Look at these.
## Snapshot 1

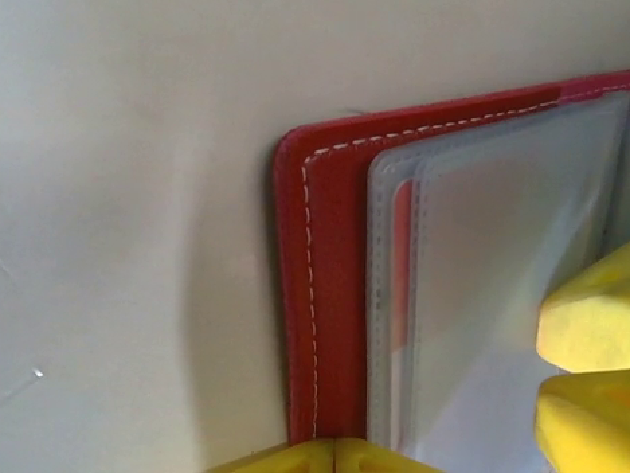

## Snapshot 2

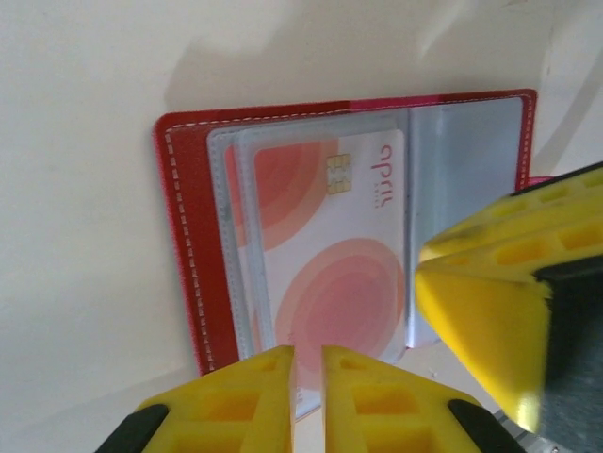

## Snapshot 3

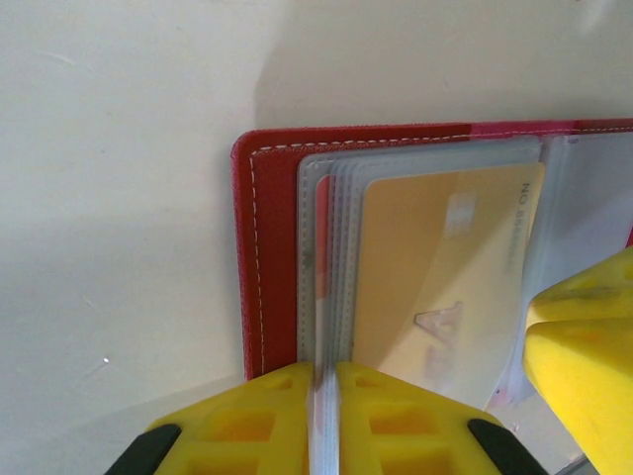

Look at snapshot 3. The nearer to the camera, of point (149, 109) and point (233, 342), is point (149, 109).
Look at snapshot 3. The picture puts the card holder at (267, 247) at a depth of 0.075 metres.
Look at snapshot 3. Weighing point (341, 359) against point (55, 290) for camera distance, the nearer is point (55, 290).
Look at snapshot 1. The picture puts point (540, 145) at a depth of 0.093 metres.
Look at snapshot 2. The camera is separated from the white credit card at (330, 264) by 0.116 metres.
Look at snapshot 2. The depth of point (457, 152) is 0.136 metres.
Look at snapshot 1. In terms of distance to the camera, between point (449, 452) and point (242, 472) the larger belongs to point (449, 452).
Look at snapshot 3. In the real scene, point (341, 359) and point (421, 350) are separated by 0.024 metres, point to point.
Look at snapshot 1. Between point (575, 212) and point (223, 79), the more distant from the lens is point (575, 212).
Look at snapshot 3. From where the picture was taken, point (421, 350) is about 0.099 metres away.
